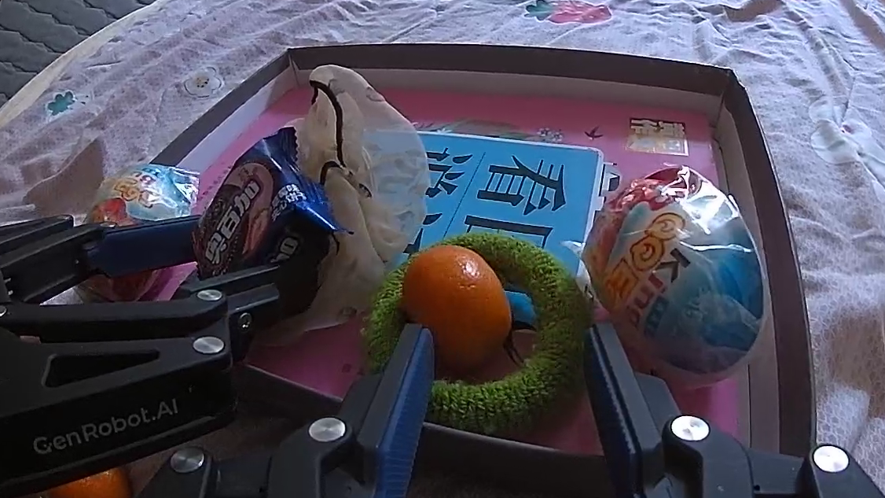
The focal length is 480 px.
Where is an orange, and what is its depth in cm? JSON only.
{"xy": [453, 293], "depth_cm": 13.8}
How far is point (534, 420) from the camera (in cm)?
12.2
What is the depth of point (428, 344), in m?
0.113
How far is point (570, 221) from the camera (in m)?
0.205
